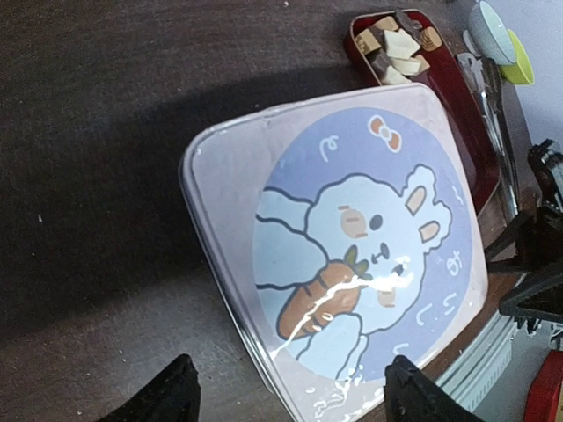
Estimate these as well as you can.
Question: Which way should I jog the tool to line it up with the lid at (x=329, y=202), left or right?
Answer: Right for the lid at (x=329, y=202).

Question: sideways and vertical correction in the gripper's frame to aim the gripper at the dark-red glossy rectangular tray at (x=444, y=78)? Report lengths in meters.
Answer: Move the gripper 0.183 meters right and 0.120 meters up.

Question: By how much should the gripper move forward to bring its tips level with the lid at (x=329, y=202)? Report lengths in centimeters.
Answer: Something like 7.0 centimeters.

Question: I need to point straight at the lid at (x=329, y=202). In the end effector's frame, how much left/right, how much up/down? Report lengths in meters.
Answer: The alignment correction needed for the lid at (x=329, y=202) in the end effector's frame is 0.018 meters right and 0.036 meters up.

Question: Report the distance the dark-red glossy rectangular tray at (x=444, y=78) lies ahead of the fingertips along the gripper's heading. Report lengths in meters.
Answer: Around 0.278 meters forward.

